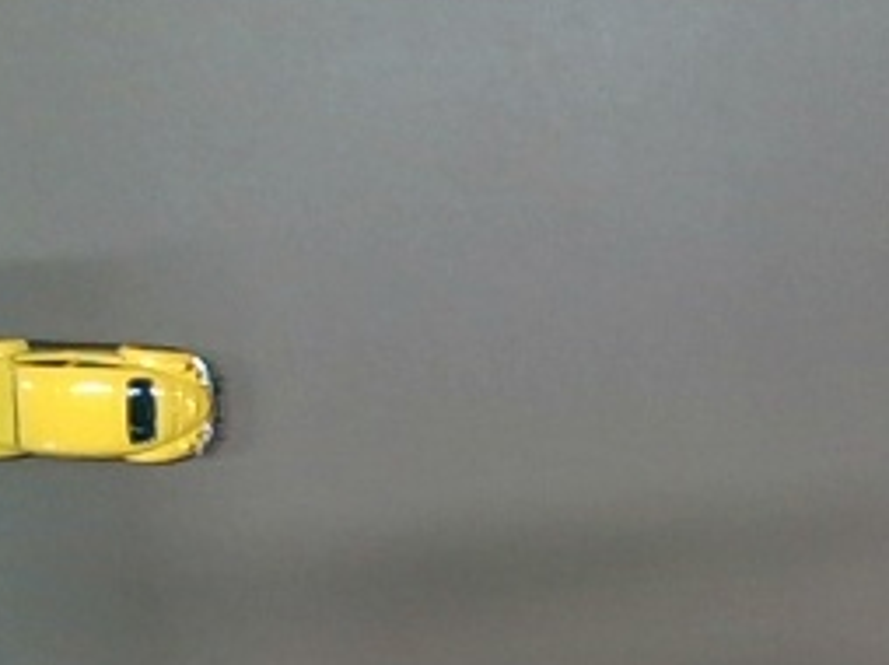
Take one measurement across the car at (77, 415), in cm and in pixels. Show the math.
True size ≈ 4.3 cm
Endpoints: (76, 457), (80, 345)
Apparent size = √((80 - 76)² + (457 - 345)²) = 112 px
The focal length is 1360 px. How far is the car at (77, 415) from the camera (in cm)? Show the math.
Distance = focal length × true size / apparent size = 1360 × 4.3 / 112 = 52.2 cm
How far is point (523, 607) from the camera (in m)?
0.570
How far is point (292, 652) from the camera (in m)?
0.575
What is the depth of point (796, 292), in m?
0.539
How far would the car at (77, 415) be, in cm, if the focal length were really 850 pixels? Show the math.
Distance = focal length × true size / apparent size = 850 × 4.3 / 112 = 32.6 cm
